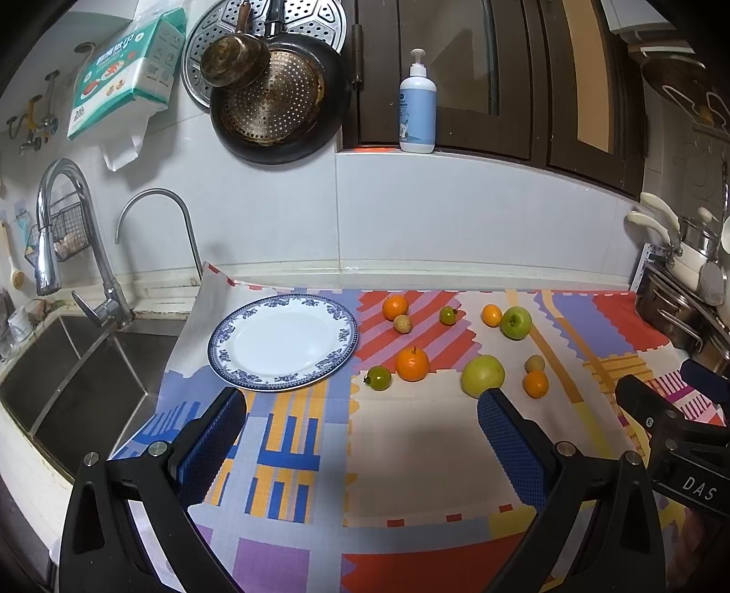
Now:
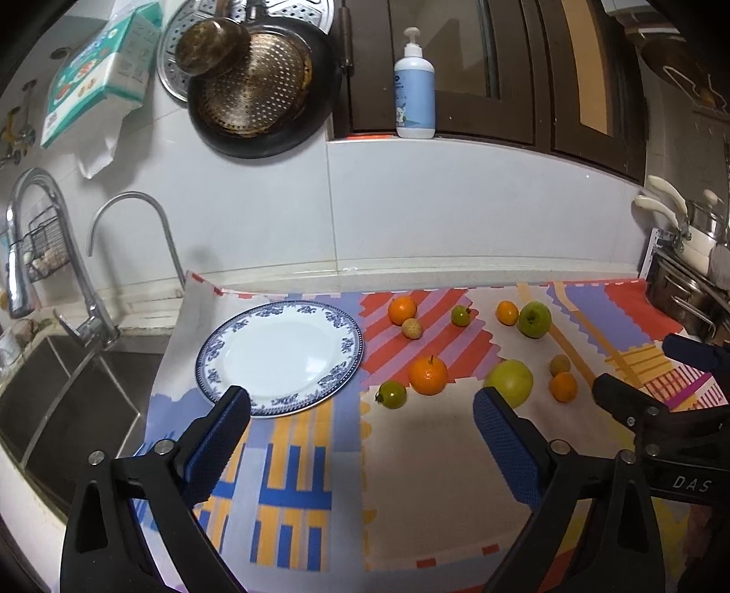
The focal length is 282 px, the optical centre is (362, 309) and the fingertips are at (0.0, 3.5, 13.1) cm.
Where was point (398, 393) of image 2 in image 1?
[384, 377]
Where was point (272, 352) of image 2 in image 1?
[277, 338]
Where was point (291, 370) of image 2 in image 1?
[293, 354]
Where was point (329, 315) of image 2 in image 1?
[329, 309]
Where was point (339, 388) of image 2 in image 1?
[333, 370]
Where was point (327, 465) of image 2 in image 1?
[318, 433]
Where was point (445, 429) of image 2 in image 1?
[424, 411]
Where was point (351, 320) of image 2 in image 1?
[349, 314]
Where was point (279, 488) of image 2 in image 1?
[276, 451]
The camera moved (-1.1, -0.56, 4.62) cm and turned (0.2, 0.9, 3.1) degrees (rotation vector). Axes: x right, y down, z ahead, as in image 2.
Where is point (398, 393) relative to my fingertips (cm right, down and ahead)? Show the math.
Same point in image 1: (384, 377)
Lens distortion: too large to triangulate
Depth by eye ~ 26.6 cm
Right of the camera ~ 3.5 cm
Down from the camera ~ 8.2 cm
Offset = (right, down, depth) - fingertips = (3.5, 8.2, 26.6) - (0.0, 3.5, 13.1) = (3.5, 4.7, 13.5) cm
Between the fingers? no
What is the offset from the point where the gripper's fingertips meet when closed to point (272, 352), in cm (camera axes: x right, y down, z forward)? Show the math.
Same point in image 1: (277, 338)
Lens distortion: small
Corrected for the turn = (277, 338) rotated by (-0.2, -0.9, -3.1) degrees = (274, 344)
Parallax in y = 344 - 352 = -8 px, too small to triangulate
Depth by eye ~ 34.2 cm
Right of the camera ~ -11.5 cm
Down from the camera ~ 5.5 cm
Offset = (right, down, depth) - fingertips = (-11.5, 5.5, 34.2) - (0.0, 3.5, 13.1) = (-11.5, 2.0, 21.1) cm
Between the fingers? no
